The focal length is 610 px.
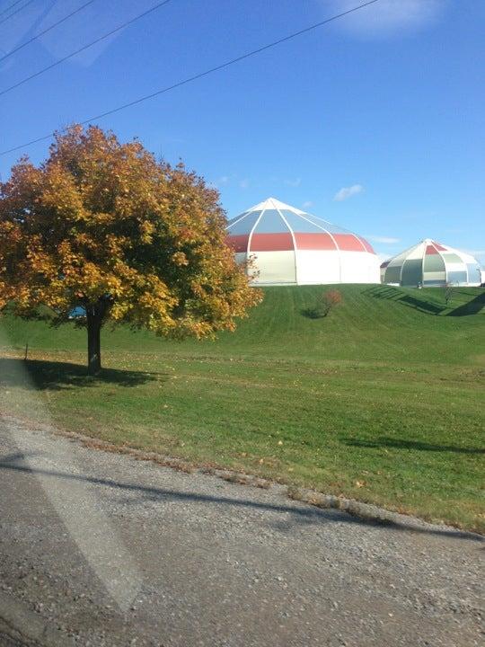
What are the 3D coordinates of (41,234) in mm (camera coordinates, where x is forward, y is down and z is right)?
(15234, -2220, -5037)

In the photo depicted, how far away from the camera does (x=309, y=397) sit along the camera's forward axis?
52.2 ft

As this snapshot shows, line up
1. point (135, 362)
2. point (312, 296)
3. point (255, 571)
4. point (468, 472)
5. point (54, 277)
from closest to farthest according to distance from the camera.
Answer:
point (255, 571) → point (468, 472) → point (54, 277) → point (135, 362) → point (312, 296)

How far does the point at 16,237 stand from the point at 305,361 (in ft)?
59.4

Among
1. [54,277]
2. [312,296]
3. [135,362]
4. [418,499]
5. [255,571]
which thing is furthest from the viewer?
[312,296]

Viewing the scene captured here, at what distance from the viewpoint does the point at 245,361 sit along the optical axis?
27812 millimetres

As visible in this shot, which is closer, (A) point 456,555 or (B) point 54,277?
(A) point 456,555

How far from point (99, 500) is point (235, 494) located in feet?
4.85

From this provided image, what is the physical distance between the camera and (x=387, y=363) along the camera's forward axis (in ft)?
99.9

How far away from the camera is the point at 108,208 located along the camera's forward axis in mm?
14953

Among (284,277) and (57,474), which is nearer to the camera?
(57,474)

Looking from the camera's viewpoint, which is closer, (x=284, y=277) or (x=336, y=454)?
(x=336, y=454)

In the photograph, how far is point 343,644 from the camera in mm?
3723

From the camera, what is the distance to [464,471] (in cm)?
898

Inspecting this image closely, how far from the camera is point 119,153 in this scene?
15703mm

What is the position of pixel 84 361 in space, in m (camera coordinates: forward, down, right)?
(25.02, 1.57, -6.49)

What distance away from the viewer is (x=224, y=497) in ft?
21.7

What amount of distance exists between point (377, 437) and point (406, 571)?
21.3ft

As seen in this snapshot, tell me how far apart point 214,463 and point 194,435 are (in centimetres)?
205

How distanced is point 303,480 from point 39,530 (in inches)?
133

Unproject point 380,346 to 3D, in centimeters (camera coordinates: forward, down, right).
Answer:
(4094, 154, 930)

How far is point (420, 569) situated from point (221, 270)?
12.4 m

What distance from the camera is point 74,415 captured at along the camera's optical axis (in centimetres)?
1194
